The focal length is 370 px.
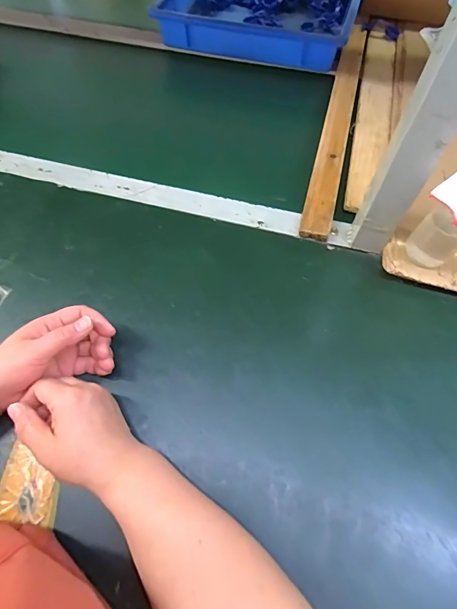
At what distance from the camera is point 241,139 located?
36.24 inches

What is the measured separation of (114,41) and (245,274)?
64.0 centimetres

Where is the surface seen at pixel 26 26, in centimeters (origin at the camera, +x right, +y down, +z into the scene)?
(-45.9, -62.6, 74.7)

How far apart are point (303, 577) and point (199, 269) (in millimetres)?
311

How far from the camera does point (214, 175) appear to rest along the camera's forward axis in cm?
101.0

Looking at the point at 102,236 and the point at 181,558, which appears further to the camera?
the point at 102,236

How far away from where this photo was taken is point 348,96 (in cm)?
59.6

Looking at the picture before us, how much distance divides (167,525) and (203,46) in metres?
0.757

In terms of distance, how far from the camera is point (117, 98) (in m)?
0.837

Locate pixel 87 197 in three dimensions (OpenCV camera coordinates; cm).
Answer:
(-20.5, -15.7, 52.3)

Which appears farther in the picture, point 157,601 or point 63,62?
point 63,62

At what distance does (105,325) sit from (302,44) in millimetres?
592

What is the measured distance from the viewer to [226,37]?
2.109 feet

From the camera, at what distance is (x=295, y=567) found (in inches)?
14.11

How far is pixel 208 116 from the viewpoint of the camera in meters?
0.865

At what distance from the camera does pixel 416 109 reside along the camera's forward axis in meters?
0.292

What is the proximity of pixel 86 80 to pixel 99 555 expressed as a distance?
88.5cm

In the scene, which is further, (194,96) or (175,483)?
(194,96)

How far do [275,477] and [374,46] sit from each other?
30.60 inches

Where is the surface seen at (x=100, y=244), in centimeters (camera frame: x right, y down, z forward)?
(-17.4, -8.5, 50.0)

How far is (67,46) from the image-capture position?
0.743 m

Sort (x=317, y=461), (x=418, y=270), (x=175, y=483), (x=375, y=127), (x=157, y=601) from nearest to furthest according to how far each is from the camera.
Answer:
1. (x=157, y=601)
2. (x=175, y=483)
3. (x=317, y=461)
4. (x=418, y=270)
5. (x=375, y=127)

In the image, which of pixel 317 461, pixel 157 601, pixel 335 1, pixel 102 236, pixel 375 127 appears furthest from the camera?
pixel 335 1
